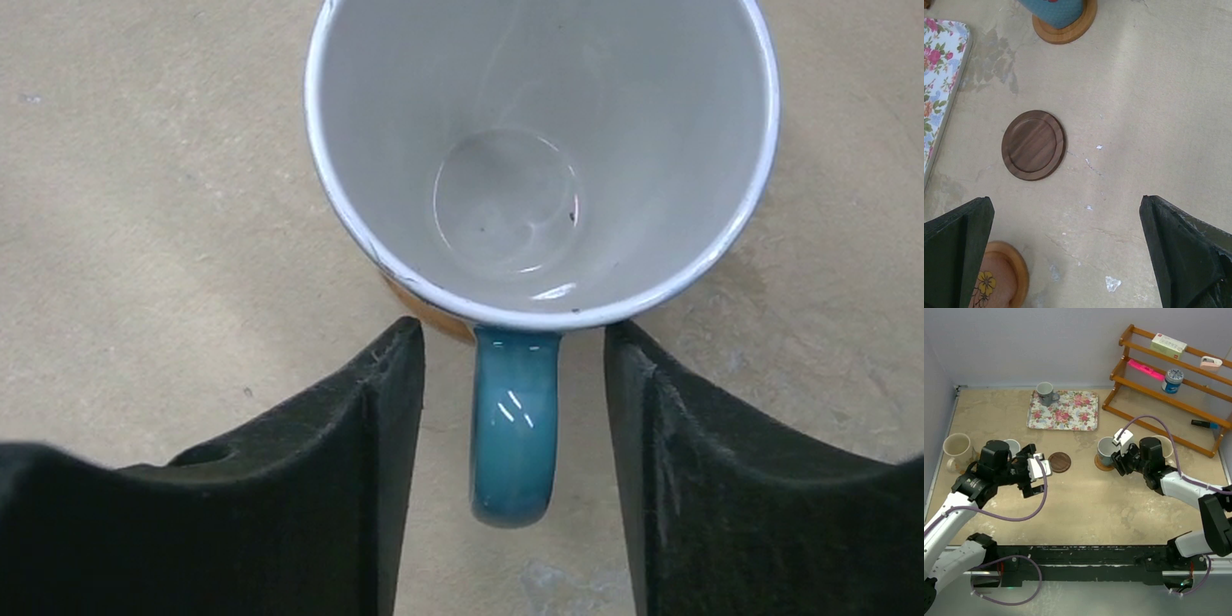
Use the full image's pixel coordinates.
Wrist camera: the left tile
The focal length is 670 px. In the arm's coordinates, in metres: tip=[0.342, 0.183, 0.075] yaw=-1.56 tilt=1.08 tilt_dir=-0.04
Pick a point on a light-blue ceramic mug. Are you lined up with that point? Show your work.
Light-blue ceramic mug: pixel (541, 113)
Spot straight below the gripper: (514, 329)
Gap right in the picture ≈ 0.010 m
Gap up in the picture ≈ 0.063 m
Picture right, in the arm's axes = (cos(yaw), sin(yaw)) = (cos(-1.56), sin(-1.56)) = (0.011, -1.000)
Picture up, in the arm's axes = (-sin(yaw), cos(yaw)) = (1.000, 0.011)
Move = gap right · picture right + gap up · picture up = 0.010 · (0.011, -1.000) + 0.063 · (1.000, 0.011) = (0.063, -0.009) m
New position = tip + move = (0.342, 0.183) + (0.063, -0.009) = (0.405, 0.174) m
Length of the move = √(0.063² + (-0.009)²) = 0.064 m
Lined up (within 0.02 m)? 0.064 ≥ 0.02, so no
